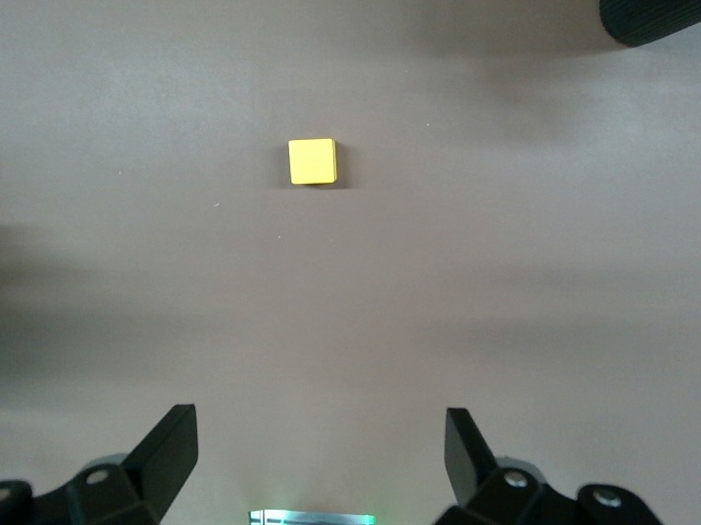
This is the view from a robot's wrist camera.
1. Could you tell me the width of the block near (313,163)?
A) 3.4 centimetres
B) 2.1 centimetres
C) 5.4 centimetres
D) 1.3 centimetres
C)
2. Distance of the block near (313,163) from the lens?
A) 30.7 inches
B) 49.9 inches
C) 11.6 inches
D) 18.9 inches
D)
